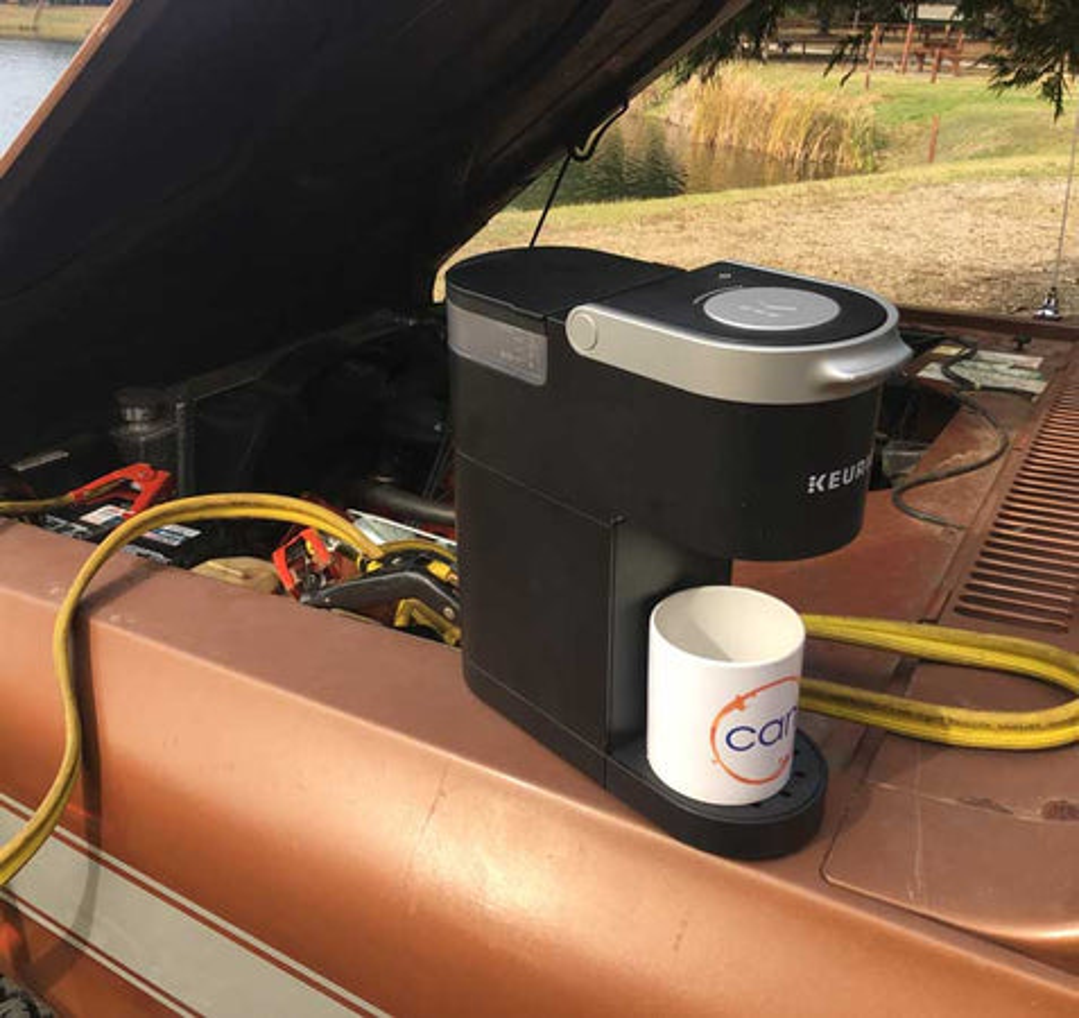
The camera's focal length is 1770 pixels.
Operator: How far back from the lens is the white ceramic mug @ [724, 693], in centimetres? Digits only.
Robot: 92.9
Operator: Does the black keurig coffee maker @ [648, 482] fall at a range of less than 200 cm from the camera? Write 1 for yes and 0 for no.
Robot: 1
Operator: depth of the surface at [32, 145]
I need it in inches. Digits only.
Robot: 38.7
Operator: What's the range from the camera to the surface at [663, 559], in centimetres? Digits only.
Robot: 94.0
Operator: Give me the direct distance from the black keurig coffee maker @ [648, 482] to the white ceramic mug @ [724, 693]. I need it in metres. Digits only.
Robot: 0.117
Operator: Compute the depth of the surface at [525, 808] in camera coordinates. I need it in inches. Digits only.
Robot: 37.3
